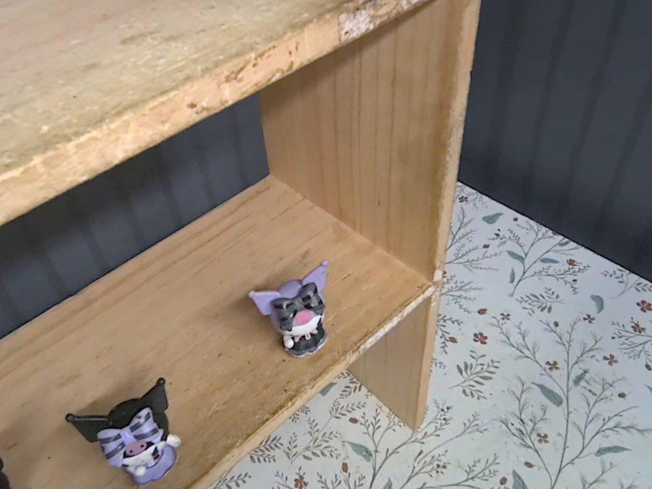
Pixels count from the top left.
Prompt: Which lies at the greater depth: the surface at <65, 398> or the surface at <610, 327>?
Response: surface at <610, 327>

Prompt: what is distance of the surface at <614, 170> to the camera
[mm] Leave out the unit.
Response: 685

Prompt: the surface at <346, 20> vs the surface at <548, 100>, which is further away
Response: surface at <548, 100>

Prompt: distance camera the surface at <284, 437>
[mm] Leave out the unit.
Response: 541

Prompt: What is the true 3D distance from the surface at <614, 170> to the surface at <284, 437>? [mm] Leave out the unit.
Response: 514

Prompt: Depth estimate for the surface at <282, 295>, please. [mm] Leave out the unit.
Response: 326

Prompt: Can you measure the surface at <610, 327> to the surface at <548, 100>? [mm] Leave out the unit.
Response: 283

